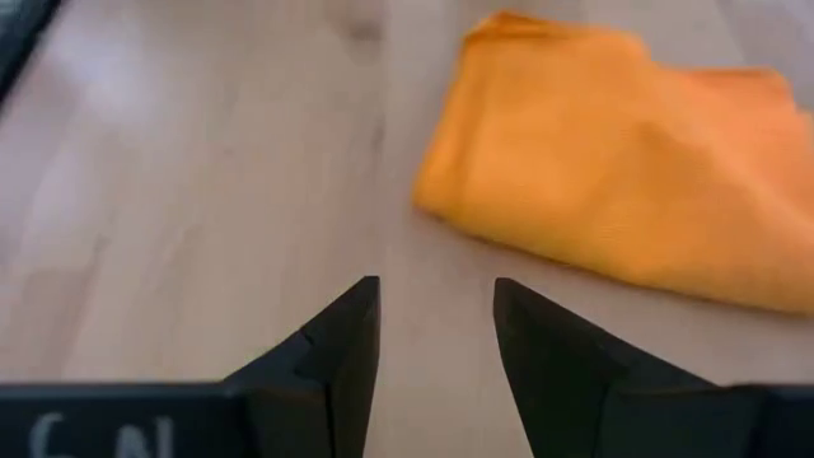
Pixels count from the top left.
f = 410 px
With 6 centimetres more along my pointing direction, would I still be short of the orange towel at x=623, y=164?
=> Yes
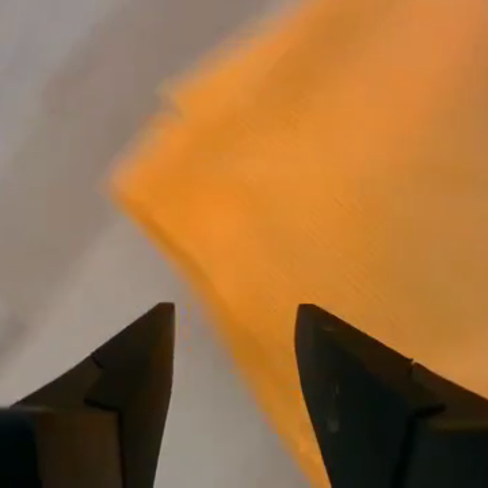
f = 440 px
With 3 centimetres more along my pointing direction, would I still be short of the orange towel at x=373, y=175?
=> Yes
